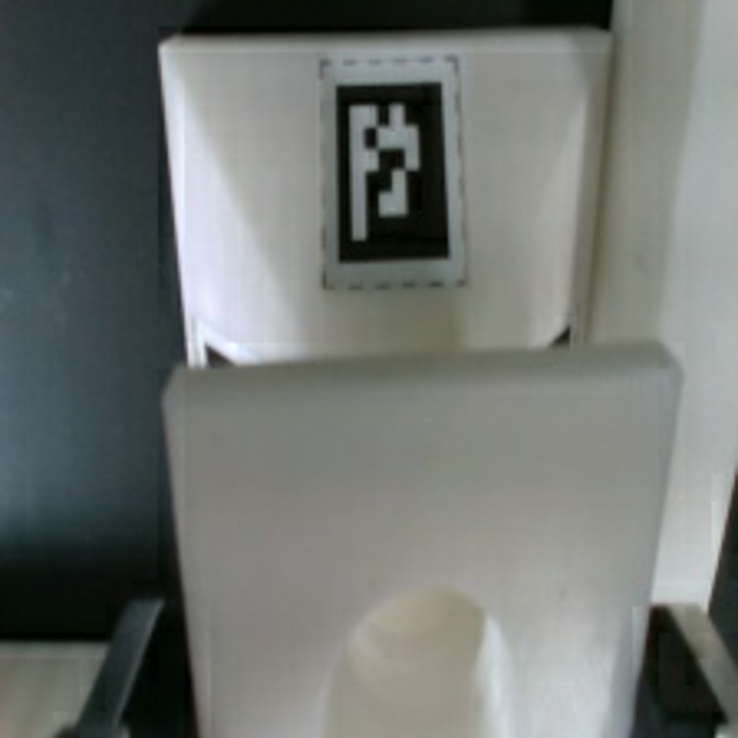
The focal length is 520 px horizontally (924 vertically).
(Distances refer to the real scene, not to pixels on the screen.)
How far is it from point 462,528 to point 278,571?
0.026 metres

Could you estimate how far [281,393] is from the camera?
0.068 m

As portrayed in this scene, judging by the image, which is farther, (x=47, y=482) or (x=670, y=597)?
(x=47, y=482)

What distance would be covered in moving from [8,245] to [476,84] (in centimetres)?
10.4

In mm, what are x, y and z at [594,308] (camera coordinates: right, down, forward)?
(45, -6, 106)

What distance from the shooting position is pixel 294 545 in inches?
2.87

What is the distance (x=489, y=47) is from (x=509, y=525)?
0.173 ft

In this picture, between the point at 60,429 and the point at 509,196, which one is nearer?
the point at 509,196

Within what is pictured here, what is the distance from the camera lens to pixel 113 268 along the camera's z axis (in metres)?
0.119

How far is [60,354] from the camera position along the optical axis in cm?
12.4

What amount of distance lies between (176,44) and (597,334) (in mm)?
90

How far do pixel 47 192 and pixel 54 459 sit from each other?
0.126 feet

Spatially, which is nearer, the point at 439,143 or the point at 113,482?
the point at 439,143

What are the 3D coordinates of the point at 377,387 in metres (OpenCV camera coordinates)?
(0.000, 0.002, 0.068)

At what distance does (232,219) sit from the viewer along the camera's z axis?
10.0 cm

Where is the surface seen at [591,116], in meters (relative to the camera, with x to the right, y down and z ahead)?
(0.042, -0.027, 0.102)

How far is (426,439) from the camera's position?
7.0 centimetres

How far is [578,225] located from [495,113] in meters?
0.021

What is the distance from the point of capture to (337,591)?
75 millimetres

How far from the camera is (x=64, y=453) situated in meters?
0.130

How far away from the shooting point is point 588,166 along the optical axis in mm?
103

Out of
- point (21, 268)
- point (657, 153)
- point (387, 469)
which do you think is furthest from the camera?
point (21, 268)

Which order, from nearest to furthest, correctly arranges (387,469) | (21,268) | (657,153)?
(387,469), (657,153), (21,268)
